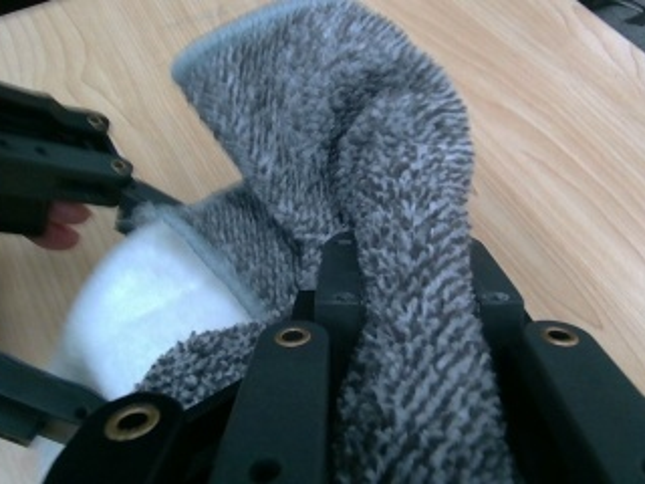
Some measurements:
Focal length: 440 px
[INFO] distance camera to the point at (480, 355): 71 millimetres
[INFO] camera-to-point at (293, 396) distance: 61 millimetres
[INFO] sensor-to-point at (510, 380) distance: 72 millimetres
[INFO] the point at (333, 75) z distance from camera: 112 millimetres
